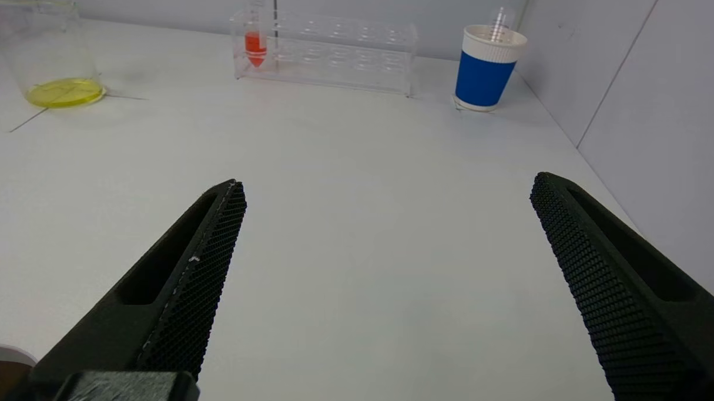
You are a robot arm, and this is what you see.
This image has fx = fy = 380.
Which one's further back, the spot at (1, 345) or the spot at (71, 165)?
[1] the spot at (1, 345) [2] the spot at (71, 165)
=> [2]
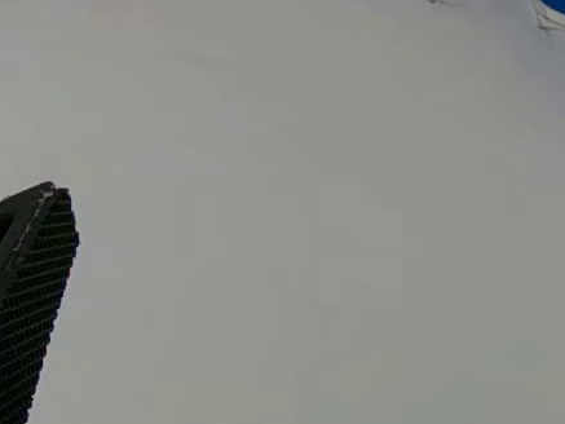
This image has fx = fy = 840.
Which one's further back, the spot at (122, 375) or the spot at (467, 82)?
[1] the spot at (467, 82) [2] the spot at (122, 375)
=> [1]
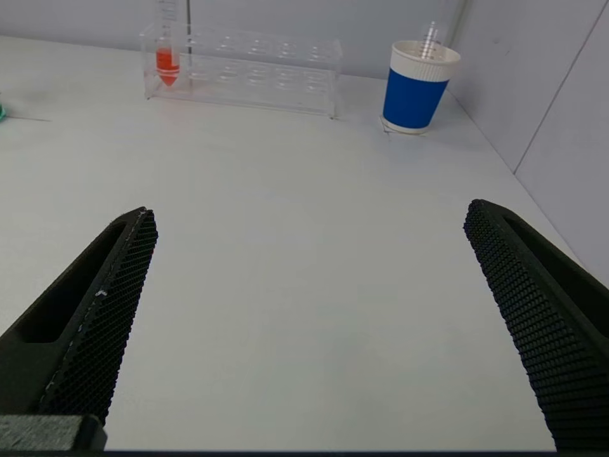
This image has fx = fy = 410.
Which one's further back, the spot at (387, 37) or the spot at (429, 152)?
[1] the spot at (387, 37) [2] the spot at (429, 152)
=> [1]
